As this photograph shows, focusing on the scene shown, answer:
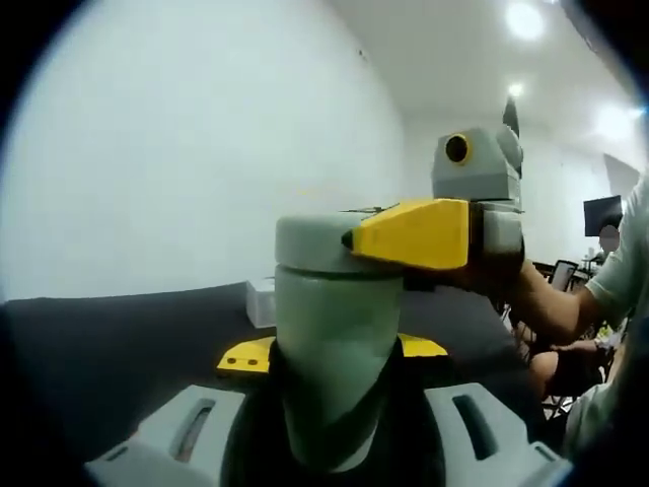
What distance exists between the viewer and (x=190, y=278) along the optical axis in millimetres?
449

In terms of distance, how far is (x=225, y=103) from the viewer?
453 millimetres

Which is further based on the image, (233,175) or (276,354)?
(233,175)

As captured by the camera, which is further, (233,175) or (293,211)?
(293,211)

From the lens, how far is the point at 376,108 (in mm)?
1385

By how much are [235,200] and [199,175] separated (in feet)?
0.438

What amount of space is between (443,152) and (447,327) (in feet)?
1.092

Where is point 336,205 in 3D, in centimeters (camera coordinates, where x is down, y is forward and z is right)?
(-18.0, 100.2, 4.0)

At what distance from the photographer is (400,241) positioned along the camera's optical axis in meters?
0.061

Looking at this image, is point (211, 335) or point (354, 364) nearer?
point (354, 364)

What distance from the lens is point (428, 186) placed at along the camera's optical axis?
84.55 inches

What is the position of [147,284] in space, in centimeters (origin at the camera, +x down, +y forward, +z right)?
(9.2, 34.8, -40.4)

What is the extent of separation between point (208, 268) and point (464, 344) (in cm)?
58.8

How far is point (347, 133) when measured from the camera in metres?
1.033

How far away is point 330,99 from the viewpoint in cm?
87.4

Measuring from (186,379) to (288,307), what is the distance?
188mm

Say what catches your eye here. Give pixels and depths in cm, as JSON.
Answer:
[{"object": "pale cup", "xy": [335, 335], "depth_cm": 7.5}]

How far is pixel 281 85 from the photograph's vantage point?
2.009 ft
